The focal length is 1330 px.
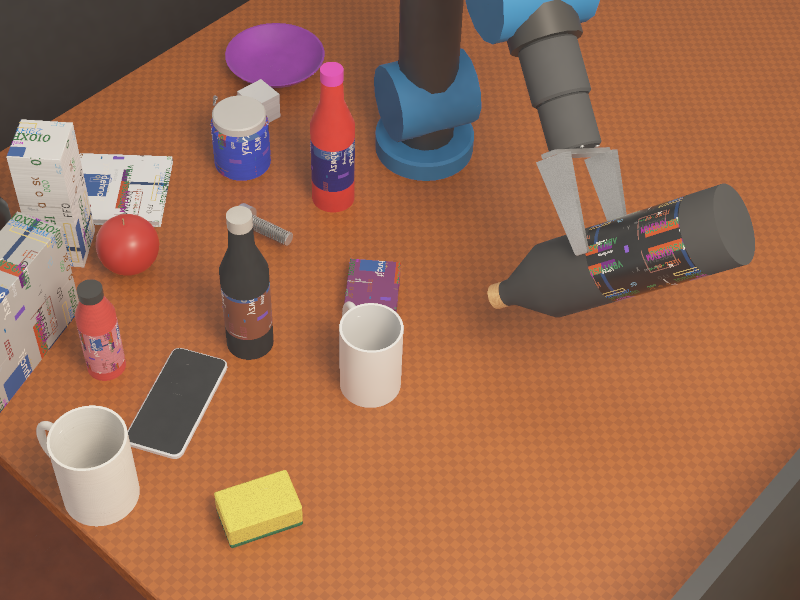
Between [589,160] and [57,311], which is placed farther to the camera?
[57,311]

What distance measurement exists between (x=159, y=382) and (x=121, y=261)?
7.14 inches

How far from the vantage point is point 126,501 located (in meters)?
1.52

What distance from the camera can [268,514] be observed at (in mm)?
1498

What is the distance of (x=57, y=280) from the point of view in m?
1.65

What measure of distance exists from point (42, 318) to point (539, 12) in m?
0.71

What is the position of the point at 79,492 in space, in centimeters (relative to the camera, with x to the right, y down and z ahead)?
(-35.4, 21.3, 147.3)

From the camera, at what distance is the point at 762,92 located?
2.06 metres

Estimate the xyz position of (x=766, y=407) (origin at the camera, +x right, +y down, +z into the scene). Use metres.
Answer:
(0.458, 0.134, 1.663)

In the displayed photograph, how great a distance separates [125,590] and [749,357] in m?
1.35

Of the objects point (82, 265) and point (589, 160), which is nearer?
point (589, 160)

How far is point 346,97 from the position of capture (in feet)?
6.64

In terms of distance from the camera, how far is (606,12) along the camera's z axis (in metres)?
2.18

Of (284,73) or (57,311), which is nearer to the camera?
(57,311)

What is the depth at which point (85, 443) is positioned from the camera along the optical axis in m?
1.54

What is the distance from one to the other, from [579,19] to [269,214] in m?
0.57

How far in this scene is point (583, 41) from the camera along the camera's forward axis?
2.13m

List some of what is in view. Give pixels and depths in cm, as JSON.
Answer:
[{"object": "bottle", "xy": [99, 332], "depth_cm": 159.1}, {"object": "box", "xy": [53, 182], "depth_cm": 166.4}]
